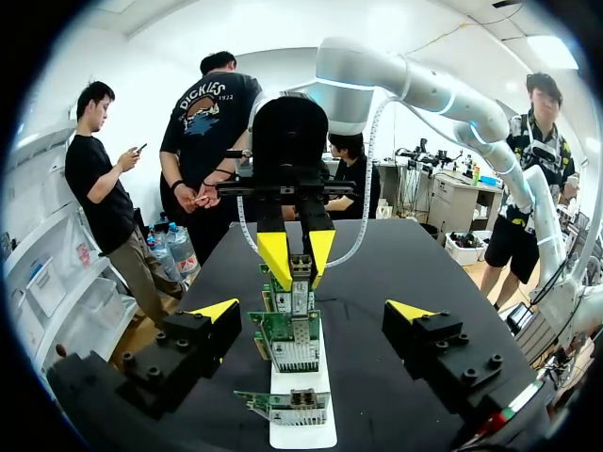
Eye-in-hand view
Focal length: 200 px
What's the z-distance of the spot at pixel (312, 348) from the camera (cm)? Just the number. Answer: 18.6
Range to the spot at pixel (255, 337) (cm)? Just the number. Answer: 18.1
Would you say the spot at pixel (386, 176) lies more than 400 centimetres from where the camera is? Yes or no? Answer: no
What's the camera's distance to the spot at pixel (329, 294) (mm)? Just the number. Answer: 382
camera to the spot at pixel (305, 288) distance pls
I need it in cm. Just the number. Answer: 14.0
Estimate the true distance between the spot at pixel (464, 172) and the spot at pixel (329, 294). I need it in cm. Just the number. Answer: 303.8
